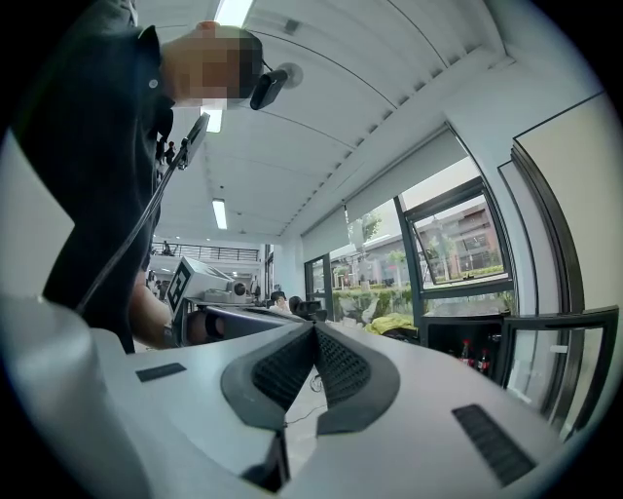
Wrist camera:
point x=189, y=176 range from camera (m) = 1.71
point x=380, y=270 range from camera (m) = 1.89
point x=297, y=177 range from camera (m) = 2.25
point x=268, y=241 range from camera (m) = 4.26
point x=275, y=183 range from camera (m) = 2.33
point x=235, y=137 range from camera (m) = 1.40
